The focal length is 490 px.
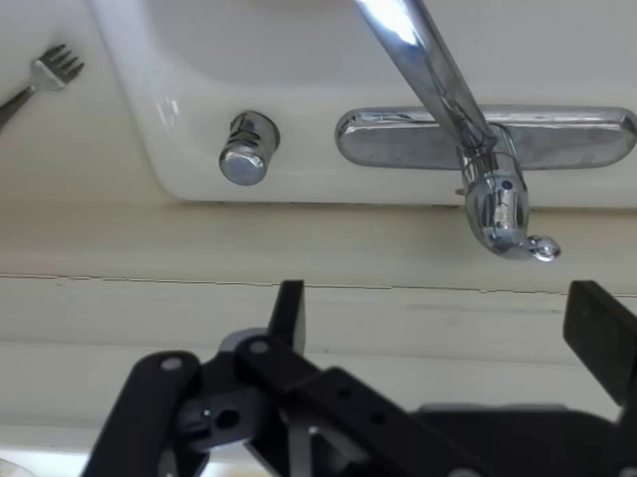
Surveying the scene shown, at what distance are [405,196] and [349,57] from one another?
148 mm

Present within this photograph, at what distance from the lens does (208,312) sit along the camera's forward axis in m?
0.468

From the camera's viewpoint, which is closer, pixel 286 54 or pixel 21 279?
pixel 286 54

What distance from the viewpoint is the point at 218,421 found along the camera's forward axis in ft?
0.375

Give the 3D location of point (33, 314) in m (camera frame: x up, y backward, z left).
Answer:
(-0.073, -0.481, 0.272)

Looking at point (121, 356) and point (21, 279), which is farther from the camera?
point (21, 279)

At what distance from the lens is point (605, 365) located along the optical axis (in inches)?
5.22

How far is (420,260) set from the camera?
472 mm

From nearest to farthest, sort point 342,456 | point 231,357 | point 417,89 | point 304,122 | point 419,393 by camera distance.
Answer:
point 342,456 < point 231,357 < point 417,89 < point 419,393 < point 304,122

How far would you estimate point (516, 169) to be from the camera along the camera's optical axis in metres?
0.362

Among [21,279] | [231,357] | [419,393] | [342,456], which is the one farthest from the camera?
[21,279]

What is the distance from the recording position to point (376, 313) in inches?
17.75

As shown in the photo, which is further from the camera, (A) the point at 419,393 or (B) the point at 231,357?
(A) the point at 419,393

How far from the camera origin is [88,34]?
1.351 ft

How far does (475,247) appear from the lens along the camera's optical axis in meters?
0.471

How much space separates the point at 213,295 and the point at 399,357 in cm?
18.8

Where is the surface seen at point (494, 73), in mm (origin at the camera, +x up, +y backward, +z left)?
(138, -399, -146)

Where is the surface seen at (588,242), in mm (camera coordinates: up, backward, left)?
(-4, -462, -264)

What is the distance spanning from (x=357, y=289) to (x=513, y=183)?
0.600 ft

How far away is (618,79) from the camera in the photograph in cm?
38.8

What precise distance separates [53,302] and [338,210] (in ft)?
0.966

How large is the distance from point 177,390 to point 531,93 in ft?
1.311

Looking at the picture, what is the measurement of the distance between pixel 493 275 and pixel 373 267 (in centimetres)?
11.5
